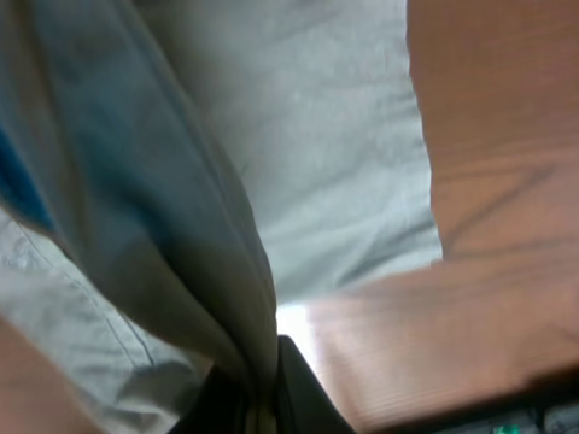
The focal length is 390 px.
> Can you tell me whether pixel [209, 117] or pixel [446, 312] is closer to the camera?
pixel [209, 117]
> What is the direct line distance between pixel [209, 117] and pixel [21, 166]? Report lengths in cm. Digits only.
12.5
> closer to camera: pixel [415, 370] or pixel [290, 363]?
pixel [290, 363]
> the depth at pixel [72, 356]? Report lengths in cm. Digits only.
28.6
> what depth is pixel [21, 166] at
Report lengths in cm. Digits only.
23.8
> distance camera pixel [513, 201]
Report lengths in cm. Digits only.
32.1
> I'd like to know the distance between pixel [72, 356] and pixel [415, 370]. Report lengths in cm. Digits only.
28.2
